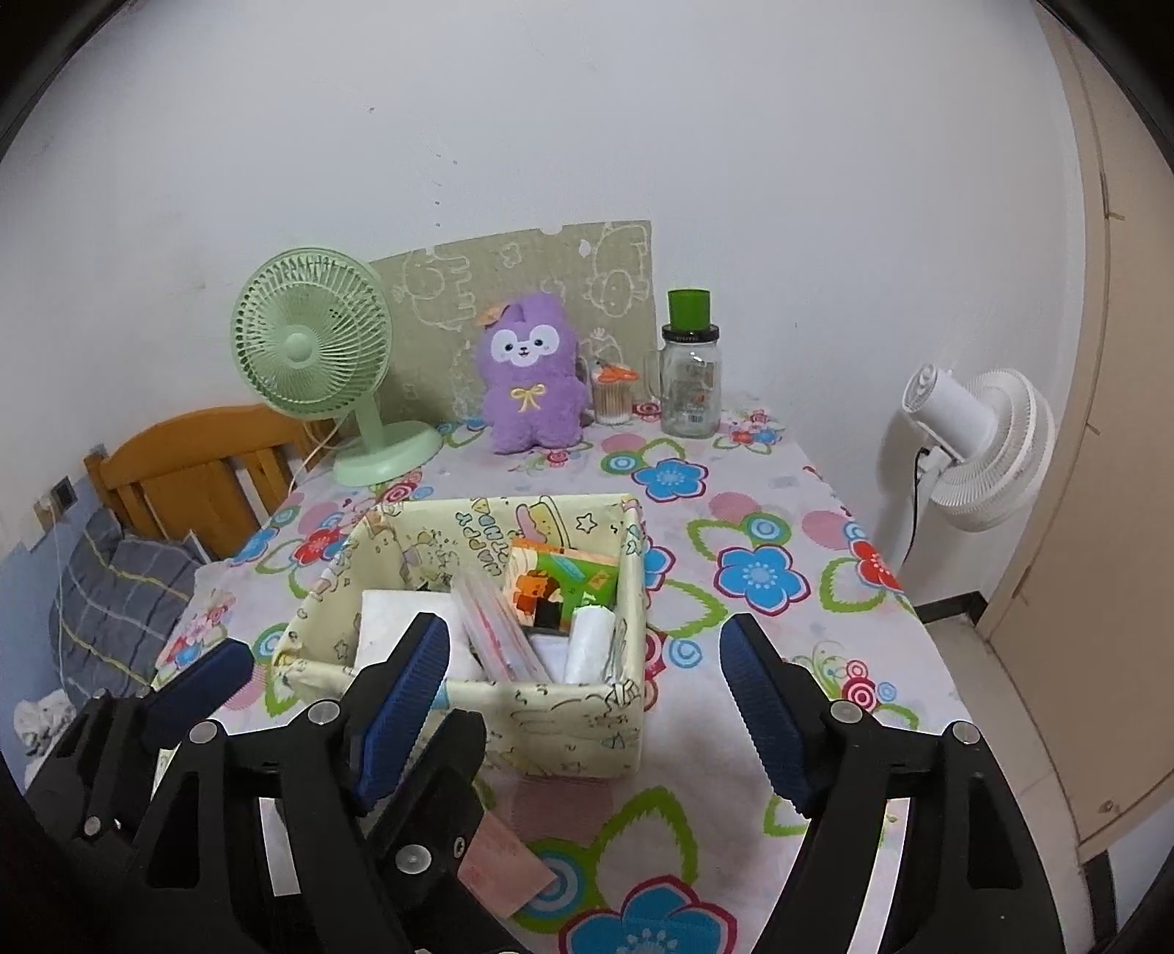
If a person has spotted the purple plush toy, is looking leftward in the picture the right advice for finding the green fan? yes
Which side of the green fan is the purple plush toy on, left or right? right
